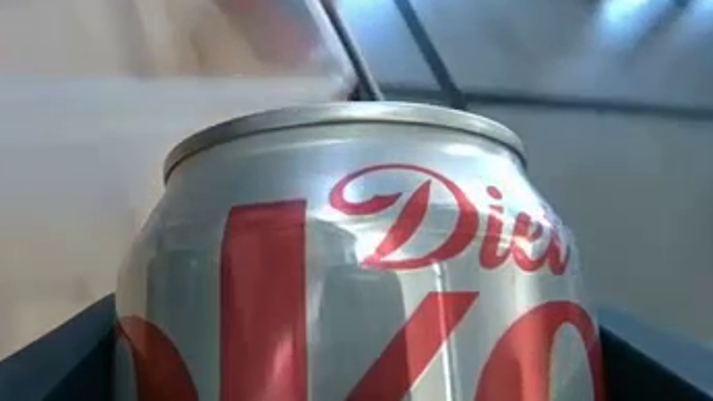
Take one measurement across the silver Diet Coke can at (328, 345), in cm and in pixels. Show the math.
Real size ≈ 6.0 cm
Opposite edges: (118, 345), (598, 345)
Size in the image = 598 - 118 = 480 px
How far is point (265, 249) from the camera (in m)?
0.076
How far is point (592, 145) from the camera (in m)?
2.311
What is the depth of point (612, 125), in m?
2.438
